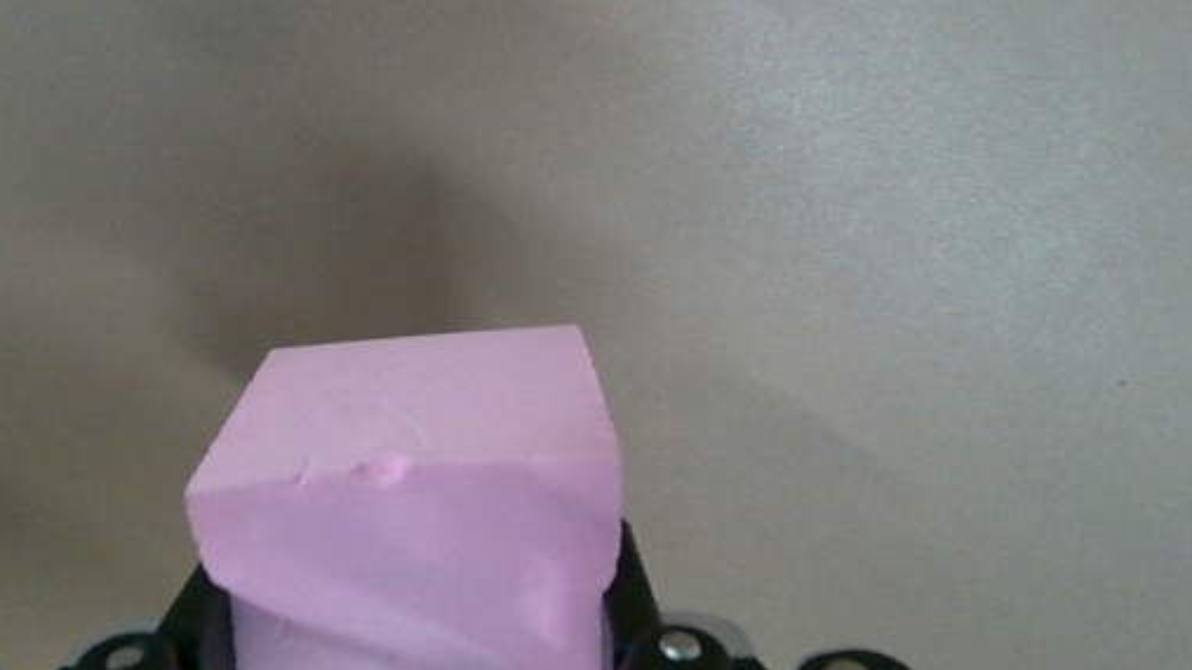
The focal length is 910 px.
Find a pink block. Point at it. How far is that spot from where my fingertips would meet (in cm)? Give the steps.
Where the fingertips would meet: at (428, 555), depth ≈ 16.4 cm
Pink block: at (405, 501), depth ≈ 12.2 cm
Forward = object depth - fingertip depth = 12.2 - 16.4 = -4.2 cm
Right of the fingertips ≈ 0.0 cm
Down from the fingertips ≈ -2.3 cm
Distance = sqrt(forward^2 + right^2 + down^2) = sqrt((-4.2)^2 + 0.0^2 + (-2.3)^2) = 4.8 cm
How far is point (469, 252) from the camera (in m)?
0.257
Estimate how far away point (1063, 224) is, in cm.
23.5
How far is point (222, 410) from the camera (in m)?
0.277
